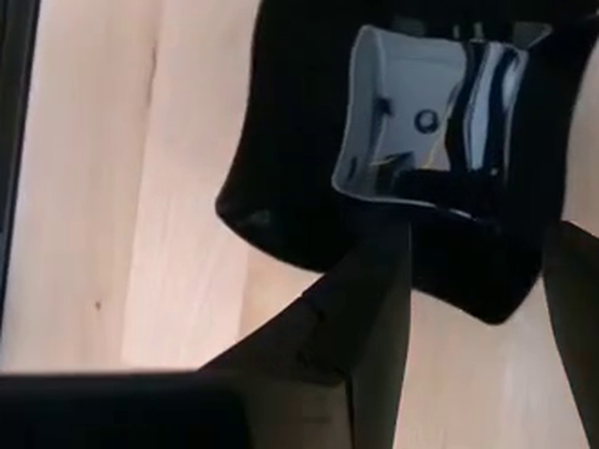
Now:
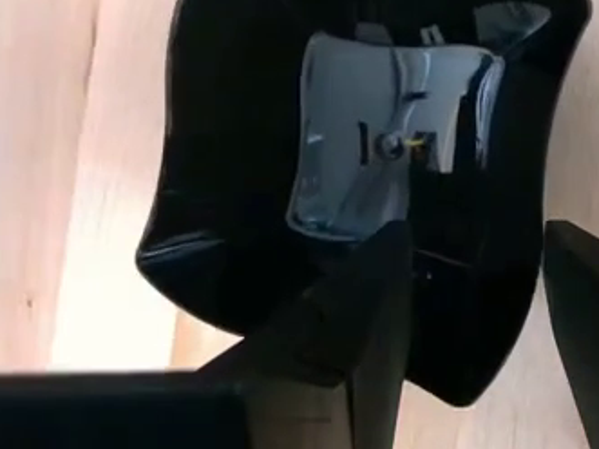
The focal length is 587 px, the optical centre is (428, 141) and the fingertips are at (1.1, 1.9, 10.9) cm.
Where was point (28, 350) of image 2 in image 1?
[99, 348]
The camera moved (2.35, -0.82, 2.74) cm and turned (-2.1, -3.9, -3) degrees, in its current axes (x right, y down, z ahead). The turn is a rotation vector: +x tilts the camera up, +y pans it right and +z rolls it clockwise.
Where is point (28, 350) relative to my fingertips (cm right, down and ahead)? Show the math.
In image 1: (99, 348)
Lens distortion: small
Without the rotation = (99, 348) rotated by (2.1, 3.9, 3) degrees = (144, 302)
Disparity in x = 144 - 28 = 116 px
Pixels from centre = 144 - 428 = -284 px
Depth = (focal length * move right - pixels from centre * move ahead) / disparity = (587 * 2.35 - (-284) * 2.74) / 116 = (1379.45 - (-778.16)) / 116 = 2157.61 / 116 = 18.6 cm
Right of the camera: about -12.9 cm
Down from the camera: about 6.7 cm
From the fingertips = (right, down, depth) - fingertips = (-12.9, 6.7, 18.6) - (1.1, 1.9, 10.9) = (-14.0, 4.8, 7.7) cm
Would the fingertips close on that exact spot? no
